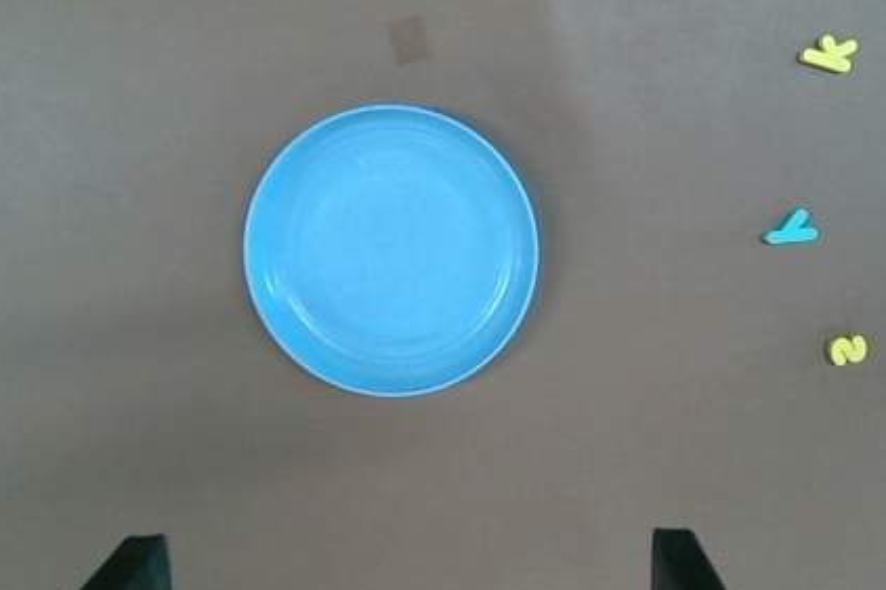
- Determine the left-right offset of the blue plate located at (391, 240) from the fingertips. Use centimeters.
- It's 4.2 cm to the left.
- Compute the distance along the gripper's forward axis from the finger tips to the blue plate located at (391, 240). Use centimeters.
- 40.2 cm in the pointing direction.
